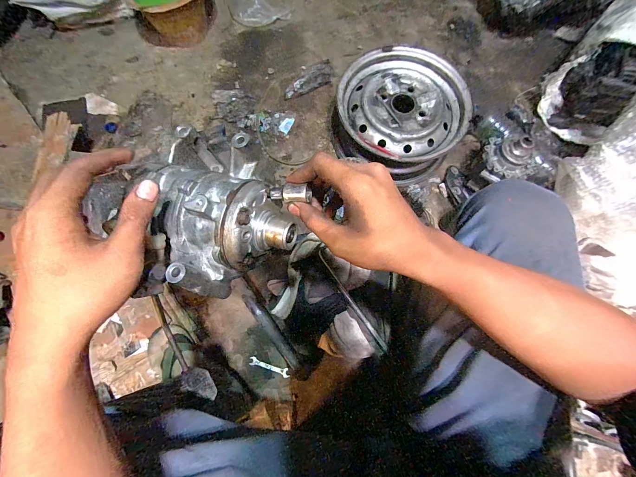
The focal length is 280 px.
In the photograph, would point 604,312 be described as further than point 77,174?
Yes

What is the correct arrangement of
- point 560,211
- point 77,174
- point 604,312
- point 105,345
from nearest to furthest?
point 77,174 < point 604,312 < point 560,211 < point 105,345

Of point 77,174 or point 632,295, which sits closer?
point 77,174

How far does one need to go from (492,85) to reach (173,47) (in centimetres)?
107.4

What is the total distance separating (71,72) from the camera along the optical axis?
91.9cm

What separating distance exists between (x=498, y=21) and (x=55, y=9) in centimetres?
138.6

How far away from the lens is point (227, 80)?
0.890m

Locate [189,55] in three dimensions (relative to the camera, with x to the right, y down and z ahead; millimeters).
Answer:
(-431, -613, 946)

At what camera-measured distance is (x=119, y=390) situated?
2.117 ft

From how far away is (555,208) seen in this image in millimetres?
303

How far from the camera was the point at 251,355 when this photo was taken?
706 mm

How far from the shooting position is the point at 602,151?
2.200 feet

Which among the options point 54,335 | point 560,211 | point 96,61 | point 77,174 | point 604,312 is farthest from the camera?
point 96,61

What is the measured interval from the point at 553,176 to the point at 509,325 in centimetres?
73.0

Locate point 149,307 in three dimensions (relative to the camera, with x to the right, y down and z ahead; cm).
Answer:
(-40.0, 16.5, 67.0)

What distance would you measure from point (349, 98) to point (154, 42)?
2.357 ft

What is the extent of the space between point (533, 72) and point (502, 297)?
1052 mm

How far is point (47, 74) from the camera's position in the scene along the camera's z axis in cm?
90.7

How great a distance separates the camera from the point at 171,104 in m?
0.889

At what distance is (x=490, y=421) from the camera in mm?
336

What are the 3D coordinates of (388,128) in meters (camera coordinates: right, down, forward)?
(0.179, -0.279, 0.715)

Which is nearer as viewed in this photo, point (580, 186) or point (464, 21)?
point (580, 186)

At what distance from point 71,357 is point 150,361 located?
57.6 centimetres
